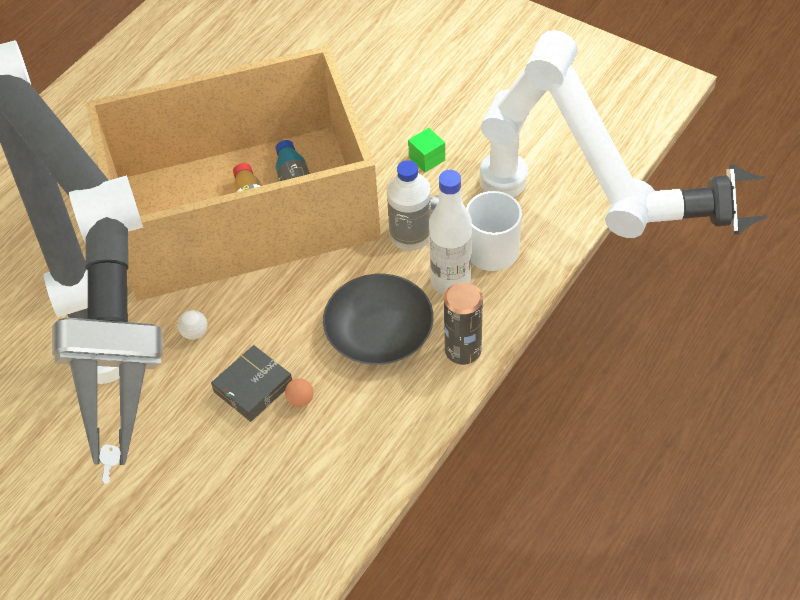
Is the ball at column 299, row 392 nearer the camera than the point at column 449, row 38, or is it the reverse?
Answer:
The ball at column 299, row 392
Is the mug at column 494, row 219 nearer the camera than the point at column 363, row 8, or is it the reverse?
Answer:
The mug at column 494, row 219
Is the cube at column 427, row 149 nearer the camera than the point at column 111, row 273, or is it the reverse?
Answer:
The point at column 111, row 273
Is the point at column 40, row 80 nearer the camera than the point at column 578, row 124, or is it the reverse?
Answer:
The point at column 578, row 124
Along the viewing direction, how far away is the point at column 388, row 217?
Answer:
1.92 meters
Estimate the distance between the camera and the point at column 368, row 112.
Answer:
2.12 meters
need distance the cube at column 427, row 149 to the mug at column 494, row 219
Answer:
0.17 meters
